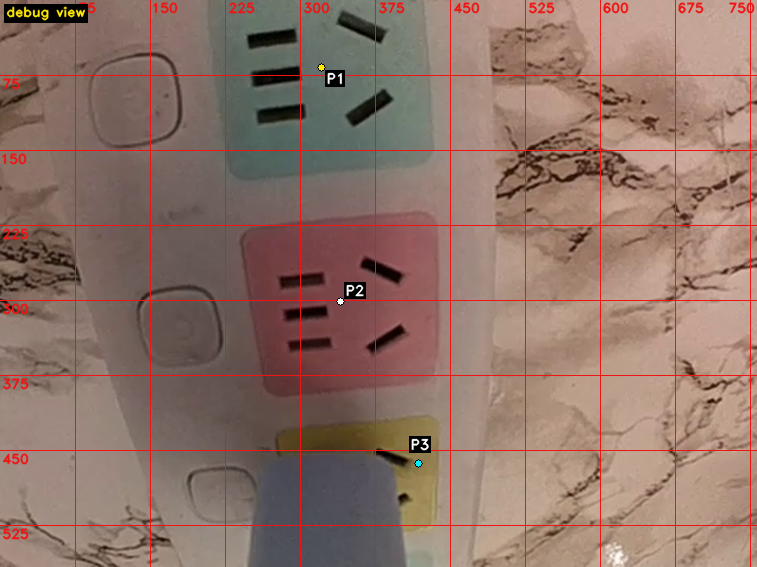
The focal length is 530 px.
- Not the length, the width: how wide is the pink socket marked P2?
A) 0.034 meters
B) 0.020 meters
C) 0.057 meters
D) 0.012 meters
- A
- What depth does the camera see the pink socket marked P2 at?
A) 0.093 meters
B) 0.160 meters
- A
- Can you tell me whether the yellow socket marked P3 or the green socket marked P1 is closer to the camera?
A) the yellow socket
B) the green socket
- B
